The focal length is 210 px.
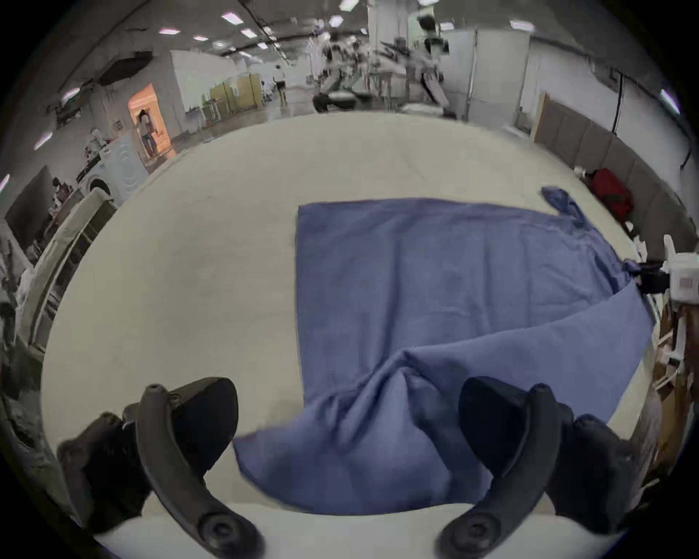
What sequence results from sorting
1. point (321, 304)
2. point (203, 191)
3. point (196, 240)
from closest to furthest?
point (321, 304) → point (196, 240) → point (203, 191)

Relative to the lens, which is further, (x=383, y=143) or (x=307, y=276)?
(x=383, y=143)

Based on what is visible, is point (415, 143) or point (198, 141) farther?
point (198, 141)

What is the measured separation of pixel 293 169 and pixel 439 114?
7.894 ft

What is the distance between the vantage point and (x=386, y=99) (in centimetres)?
297.8

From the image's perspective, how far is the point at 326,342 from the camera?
0.156 meters

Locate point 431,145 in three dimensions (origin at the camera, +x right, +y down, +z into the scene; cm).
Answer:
(17.4, -28.6, 35.6)

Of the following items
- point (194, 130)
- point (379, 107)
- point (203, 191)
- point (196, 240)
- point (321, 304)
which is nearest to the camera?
point (321, 304)

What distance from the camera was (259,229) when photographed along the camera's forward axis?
214mm

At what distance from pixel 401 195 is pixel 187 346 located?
280mm

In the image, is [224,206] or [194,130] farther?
[194,130]

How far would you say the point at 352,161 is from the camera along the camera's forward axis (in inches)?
11.83

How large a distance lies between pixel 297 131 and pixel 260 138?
109 mm

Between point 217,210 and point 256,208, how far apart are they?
0.072 meters

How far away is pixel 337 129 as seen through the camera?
435 mm

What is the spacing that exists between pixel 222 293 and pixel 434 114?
2.604 m

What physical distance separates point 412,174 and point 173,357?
14.16 inches

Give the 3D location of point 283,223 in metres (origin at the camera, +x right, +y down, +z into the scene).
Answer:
(-0.074, -0.063, 0.217)

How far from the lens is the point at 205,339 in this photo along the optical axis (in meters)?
0.145

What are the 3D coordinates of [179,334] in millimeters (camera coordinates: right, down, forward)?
(-159, 51, 146)

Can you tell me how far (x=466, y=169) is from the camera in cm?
29.1

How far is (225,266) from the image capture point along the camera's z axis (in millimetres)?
188

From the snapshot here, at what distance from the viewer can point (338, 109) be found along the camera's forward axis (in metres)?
2.622
